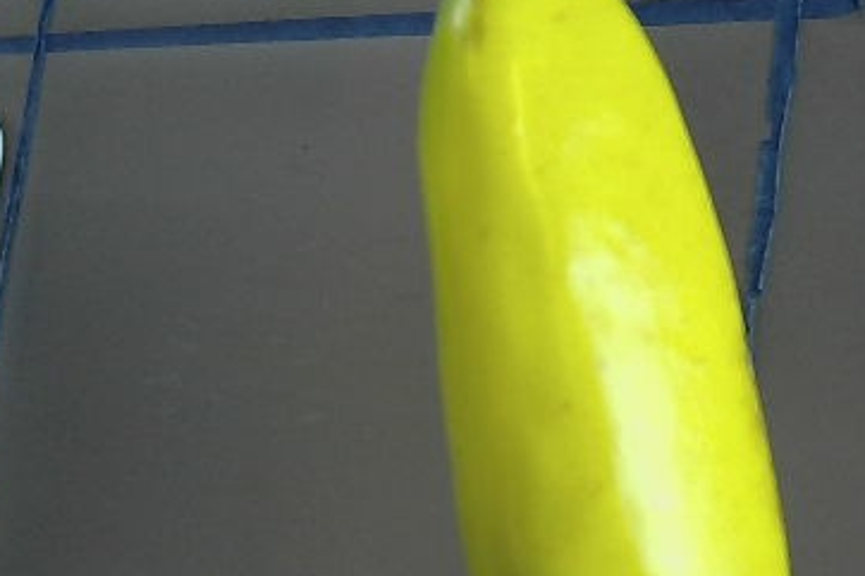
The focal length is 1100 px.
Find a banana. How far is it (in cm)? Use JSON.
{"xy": [610, 464], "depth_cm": 11.1}
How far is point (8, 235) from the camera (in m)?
0.57
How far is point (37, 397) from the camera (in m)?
0.55
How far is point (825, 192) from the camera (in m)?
0.37
